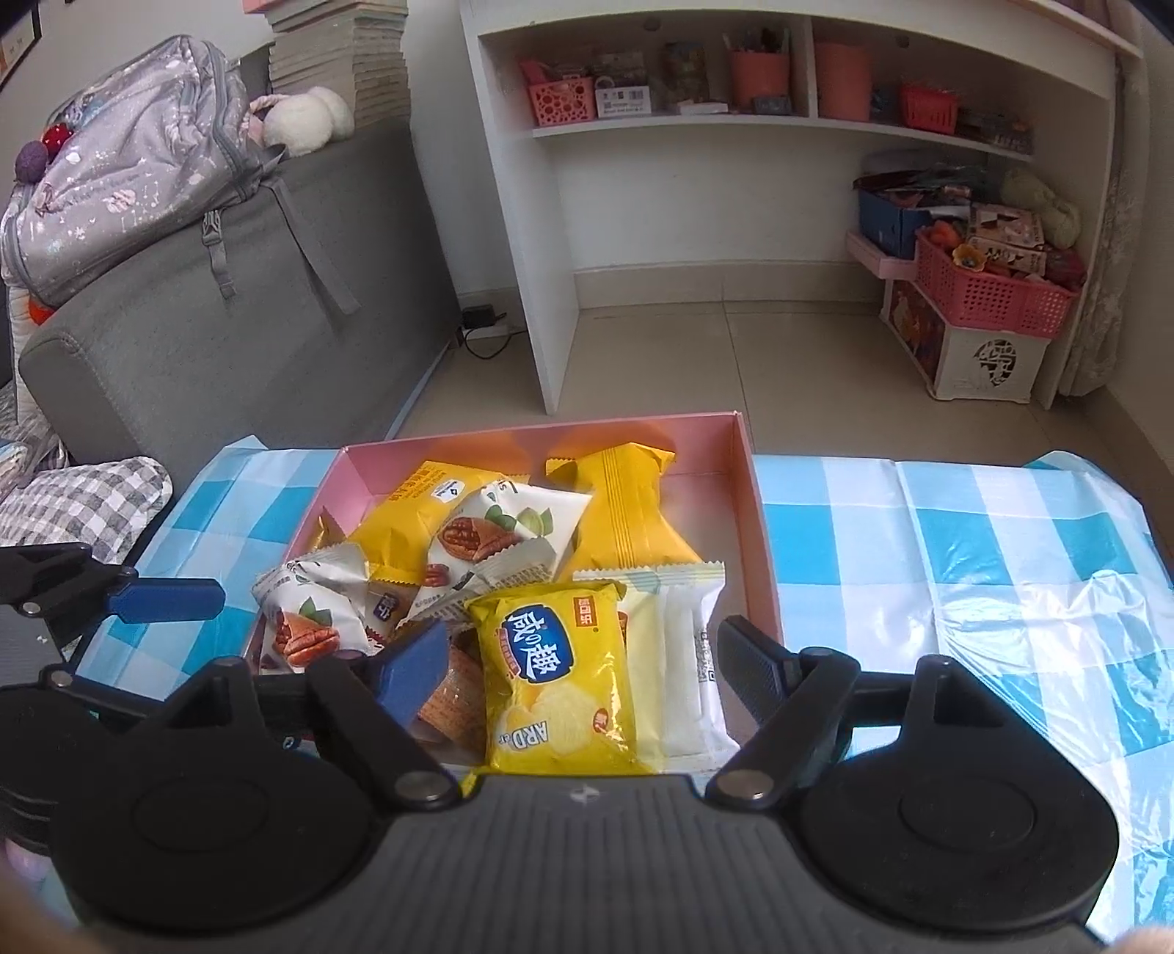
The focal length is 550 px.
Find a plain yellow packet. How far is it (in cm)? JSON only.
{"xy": [397, 531], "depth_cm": 25.4}
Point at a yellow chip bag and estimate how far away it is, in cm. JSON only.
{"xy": [560, 713], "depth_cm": 17.1}
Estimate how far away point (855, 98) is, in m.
0.659
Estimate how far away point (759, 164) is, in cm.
92.3
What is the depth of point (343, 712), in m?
0.071
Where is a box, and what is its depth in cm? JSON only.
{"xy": [960, 362], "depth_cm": 77.4}
